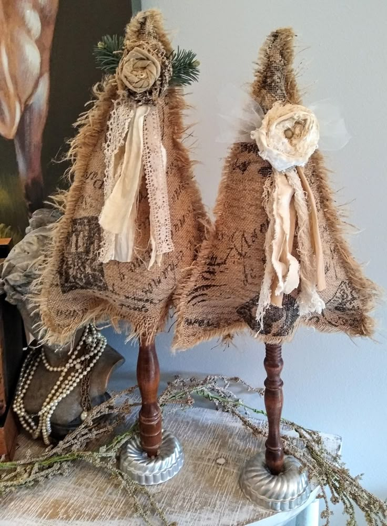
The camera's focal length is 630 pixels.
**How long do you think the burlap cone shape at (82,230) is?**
344 millimeters

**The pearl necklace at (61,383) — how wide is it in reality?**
115 millimeters

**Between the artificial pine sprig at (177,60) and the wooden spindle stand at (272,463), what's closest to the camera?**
the artificial pine sprig

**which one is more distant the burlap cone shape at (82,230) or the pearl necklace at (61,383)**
the pearl necklace

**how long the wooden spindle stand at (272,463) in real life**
205 millimeters

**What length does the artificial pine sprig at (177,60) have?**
117 millimeters

